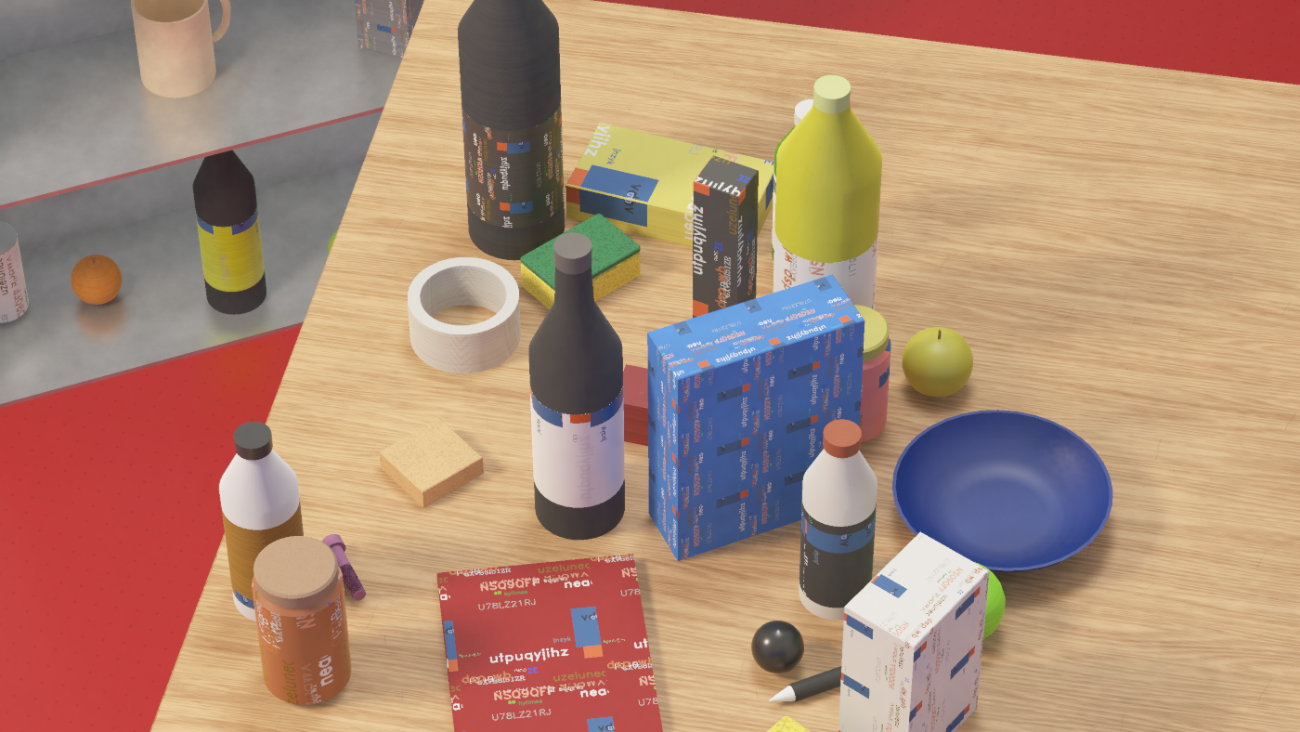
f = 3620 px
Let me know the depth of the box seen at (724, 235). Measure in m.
Roughly 3.07 metres.
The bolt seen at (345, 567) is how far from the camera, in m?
Roughly 2.98 metres.
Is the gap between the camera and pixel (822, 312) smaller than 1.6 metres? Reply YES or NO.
NO.
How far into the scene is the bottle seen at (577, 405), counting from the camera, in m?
Roughly 2.91 metres.
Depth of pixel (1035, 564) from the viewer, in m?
Roughly 2.98 metres.
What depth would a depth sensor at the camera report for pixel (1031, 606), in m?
Roughly 2.97 metres.
